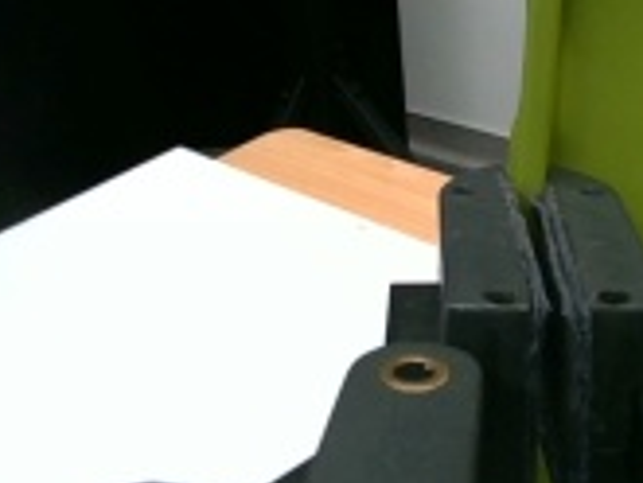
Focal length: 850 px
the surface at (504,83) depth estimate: 1.7 m
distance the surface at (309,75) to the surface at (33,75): 0.5 m
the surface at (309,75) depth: 1.6 m
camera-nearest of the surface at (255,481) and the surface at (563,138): The surface at (563,138)
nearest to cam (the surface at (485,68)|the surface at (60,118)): The surface at (60,118)
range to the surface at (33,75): 1.3 m
